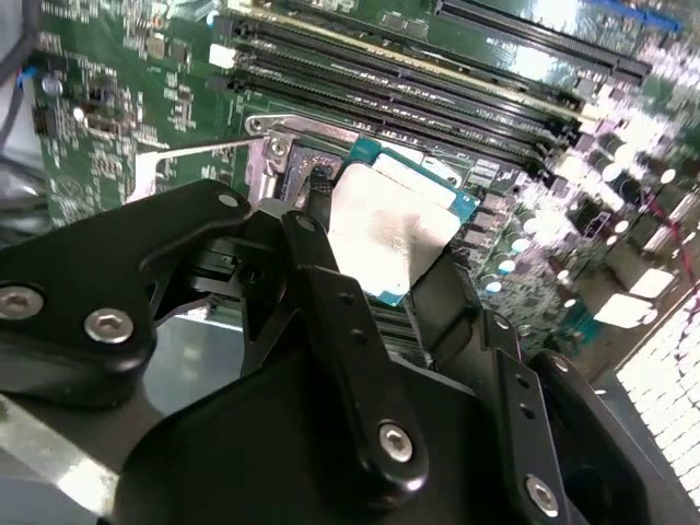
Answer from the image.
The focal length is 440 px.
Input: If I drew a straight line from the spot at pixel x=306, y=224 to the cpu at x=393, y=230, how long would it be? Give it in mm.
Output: approximately 43 millimetres
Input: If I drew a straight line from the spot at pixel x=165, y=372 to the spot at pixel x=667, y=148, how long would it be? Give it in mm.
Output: approximately 263 millimetres
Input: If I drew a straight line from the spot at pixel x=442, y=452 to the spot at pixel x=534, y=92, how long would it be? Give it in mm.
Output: approximately 161 millimetres
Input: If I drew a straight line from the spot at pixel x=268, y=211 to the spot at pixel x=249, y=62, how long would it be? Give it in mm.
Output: approximately 85 millimetres
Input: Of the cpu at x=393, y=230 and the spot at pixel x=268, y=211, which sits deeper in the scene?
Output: the cpu at x=393, y=230
